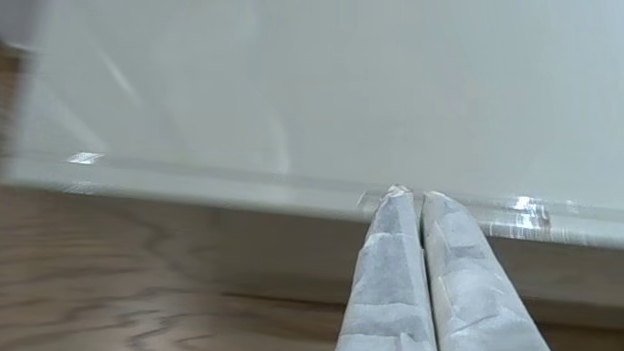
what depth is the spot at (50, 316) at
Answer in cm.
97.4 cm.
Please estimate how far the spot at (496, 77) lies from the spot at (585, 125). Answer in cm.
6.7 cm.
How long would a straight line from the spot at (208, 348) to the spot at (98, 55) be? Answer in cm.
64.0 cm.
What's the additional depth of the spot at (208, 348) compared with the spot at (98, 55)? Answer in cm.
53.2 cm.
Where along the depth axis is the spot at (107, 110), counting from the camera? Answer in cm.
40.2 cm.
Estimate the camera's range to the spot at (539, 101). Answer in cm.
39.7 cm.
